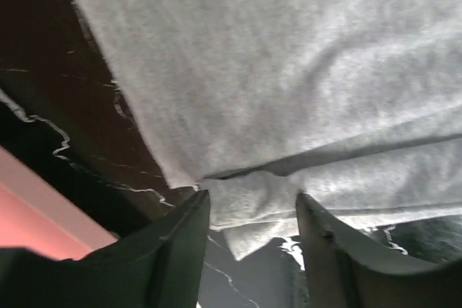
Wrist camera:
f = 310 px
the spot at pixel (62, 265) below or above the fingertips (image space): below
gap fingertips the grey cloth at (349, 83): 6.7 cm
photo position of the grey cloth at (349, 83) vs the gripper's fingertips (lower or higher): higher
